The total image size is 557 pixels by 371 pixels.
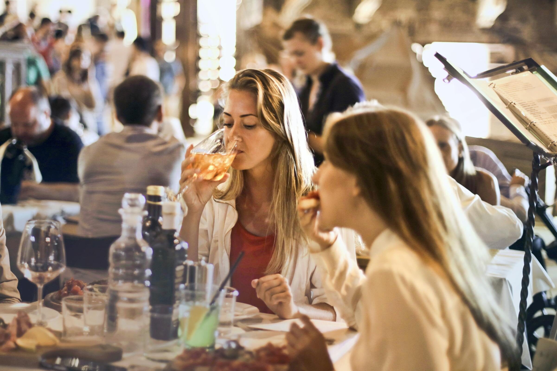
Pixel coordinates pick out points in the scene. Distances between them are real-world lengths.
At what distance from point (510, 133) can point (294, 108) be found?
615 centimetres

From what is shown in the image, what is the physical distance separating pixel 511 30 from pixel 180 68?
5206mm

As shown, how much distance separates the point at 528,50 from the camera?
771 cm

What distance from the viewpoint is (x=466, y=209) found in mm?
2438

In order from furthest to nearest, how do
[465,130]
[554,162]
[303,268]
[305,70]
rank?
1. [465,130]
2. [305,70]
3. [554,162]
4. [303,268]

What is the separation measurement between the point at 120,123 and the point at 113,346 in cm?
219

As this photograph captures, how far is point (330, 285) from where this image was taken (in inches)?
52.9

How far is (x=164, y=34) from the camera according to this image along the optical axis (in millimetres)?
9805

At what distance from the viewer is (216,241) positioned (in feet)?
6.37

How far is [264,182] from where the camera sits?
6.60 ft

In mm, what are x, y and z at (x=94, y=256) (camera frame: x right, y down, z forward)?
(-748, 288, 2230)

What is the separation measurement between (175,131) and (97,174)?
287cm

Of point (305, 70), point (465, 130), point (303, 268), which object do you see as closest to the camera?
point (303, 268)

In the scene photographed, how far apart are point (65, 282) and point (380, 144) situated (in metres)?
0.94

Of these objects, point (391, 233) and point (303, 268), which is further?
point (303, 268)

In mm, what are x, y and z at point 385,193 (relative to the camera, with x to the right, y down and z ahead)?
(197, 14, 1006)

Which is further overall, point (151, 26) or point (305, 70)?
point (151, 26)

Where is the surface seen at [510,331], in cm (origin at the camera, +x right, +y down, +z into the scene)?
(45, 28, 106)

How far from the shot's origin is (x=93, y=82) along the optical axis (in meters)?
7.01

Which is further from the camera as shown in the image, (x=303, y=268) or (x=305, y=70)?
(x=305, y=70)

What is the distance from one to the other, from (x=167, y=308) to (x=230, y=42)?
882cm

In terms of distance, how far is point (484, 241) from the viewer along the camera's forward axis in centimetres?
260

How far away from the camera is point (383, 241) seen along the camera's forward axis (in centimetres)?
102
